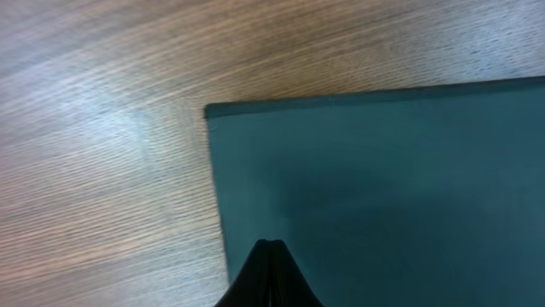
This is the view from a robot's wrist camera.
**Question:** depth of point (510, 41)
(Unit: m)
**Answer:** I'd say 0.179m.

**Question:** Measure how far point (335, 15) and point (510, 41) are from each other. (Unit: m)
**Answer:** approx 0.117m

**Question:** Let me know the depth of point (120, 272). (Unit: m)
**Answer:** 0.209m, roughly.

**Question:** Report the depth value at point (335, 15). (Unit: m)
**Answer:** Point (335, 15) sits about 0.174m away.

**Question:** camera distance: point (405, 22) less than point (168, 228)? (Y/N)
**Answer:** Y

